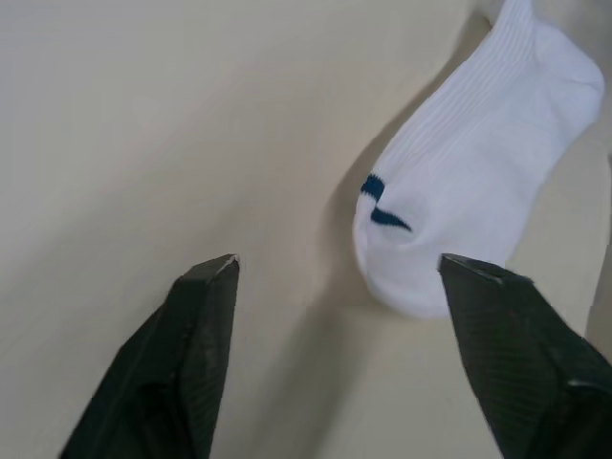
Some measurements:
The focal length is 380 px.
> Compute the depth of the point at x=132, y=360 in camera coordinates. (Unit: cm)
Somewhere near 5.9 centimetres.
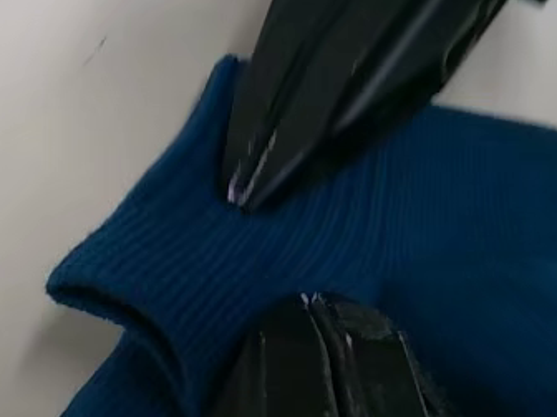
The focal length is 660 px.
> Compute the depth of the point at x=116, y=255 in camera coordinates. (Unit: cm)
Somewhere near 8.6 centimetres.
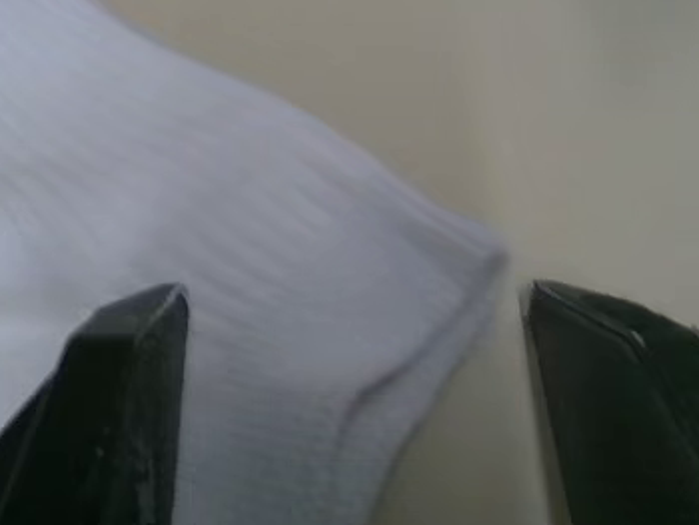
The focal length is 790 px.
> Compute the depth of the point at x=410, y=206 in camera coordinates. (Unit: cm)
Somewhere near 10.3 centimetres.
